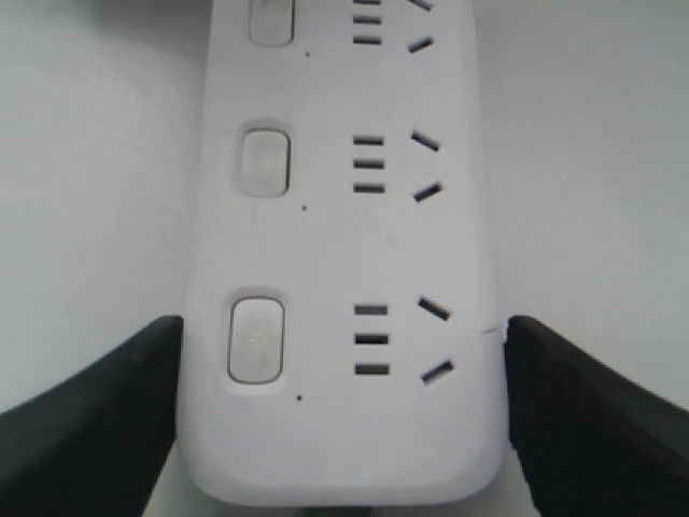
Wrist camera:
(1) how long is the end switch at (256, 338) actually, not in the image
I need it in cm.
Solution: 1.8
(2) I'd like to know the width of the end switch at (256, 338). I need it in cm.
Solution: 1.1
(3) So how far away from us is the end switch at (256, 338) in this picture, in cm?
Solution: 11.3
